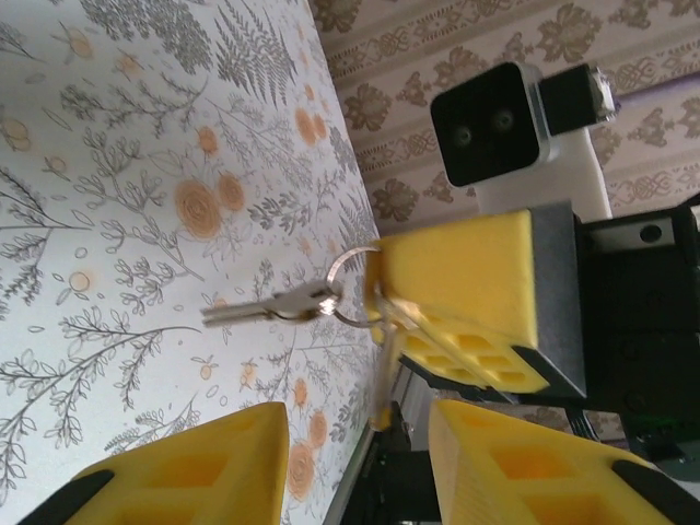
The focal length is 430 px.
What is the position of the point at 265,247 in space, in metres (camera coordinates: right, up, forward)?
(-0.070, 0.012, 0.337)

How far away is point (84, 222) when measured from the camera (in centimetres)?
20.1

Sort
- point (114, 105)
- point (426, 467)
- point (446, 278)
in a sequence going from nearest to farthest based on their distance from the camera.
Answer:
point (446, 278), point (114, 105), point (426, 467)

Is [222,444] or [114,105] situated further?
[114,105]

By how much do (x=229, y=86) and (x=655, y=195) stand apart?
0.522 metres

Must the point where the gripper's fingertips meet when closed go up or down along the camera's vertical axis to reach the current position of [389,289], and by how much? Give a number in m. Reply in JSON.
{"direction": "up", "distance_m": 0.028}

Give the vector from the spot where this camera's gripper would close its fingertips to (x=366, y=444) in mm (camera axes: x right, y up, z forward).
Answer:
(12, -149, 336)

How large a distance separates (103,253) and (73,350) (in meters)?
0.049

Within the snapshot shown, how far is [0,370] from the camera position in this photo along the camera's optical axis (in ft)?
0.517

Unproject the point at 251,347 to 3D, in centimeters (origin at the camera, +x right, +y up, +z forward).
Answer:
(-7.1, -5.8, 29.5)

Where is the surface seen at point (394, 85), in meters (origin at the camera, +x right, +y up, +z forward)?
(0.056, 0.246, 0.589)

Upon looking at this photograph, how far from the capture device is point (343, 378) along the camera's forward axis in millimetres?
415

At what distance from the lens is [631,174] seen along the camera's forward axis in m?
0.533

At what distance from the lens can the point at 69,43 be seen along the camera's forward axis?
0.697 feet

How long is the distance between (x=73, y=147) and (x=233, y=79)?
0.175 metres

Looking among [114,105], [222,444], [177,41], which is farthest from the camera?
[177,41]

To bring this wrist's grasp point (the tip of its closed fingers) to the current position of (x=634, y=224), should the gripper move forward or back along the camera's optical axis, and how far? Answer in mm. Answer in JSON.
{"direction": "forward", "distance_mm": 44}

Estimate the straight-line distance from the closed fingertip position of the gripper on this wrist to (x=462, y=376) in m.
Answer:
0.047

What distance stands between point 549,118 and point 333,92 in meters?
0.442

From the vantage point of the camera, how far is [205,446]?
0.072 meters

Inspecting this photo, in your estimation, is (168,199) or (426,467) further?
(426,467)

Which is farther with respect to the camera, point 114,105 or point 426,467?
point 426,467

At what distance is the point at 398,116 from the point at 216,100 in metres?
0.340

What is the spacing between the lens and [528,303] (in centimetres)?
9.7

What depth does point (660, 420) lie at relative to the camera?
120 millimetres

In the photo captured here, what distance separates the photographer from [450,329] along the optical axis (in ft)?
0.343

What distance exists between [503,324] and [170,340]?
0.193m
